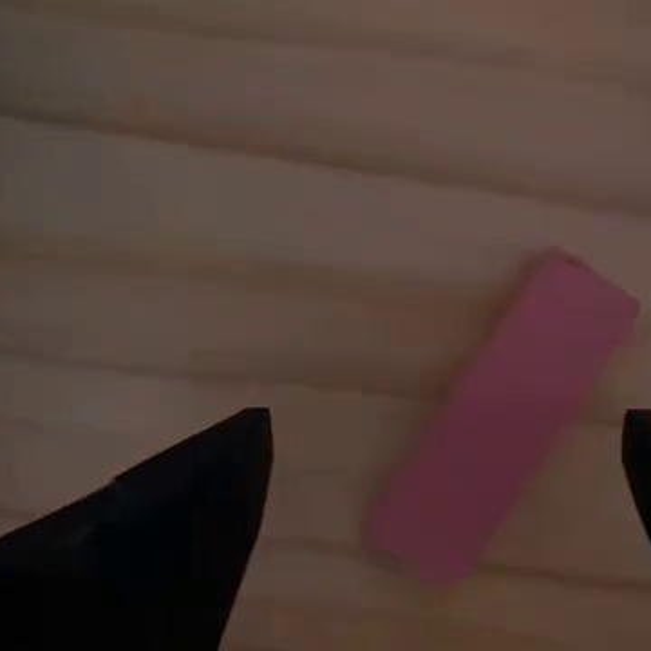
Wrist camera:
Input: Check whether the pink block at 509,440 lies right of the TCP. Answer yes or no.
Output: yes
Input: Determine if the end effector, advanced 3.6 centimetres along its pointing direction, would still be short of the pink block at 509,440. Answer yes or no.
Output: no
